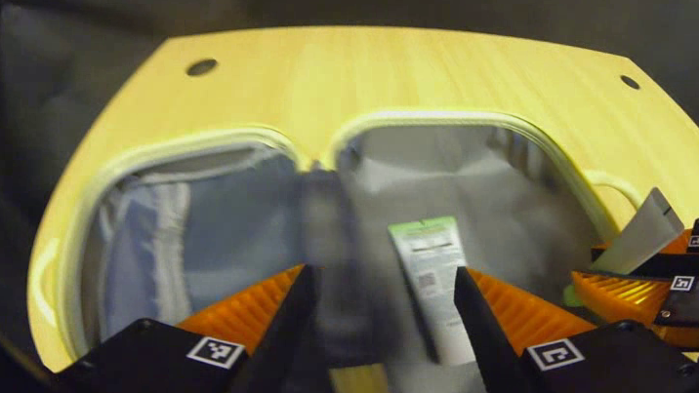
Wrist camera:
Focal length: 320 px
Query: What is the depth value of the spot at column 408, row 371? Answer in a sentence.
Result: Looking through the camera, the spot at column 408, row 371 is about 18.8cm away.
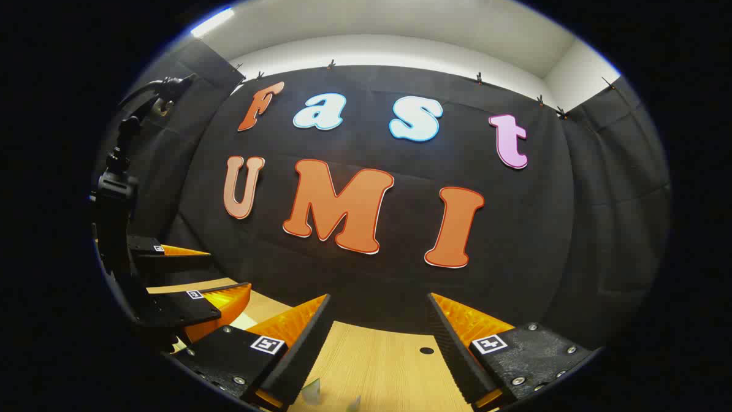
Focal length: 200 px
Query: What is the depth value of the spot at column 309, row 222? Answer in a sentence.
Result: Looking through the camera, the spot at column 309, row 222 is about 65.3cm away.
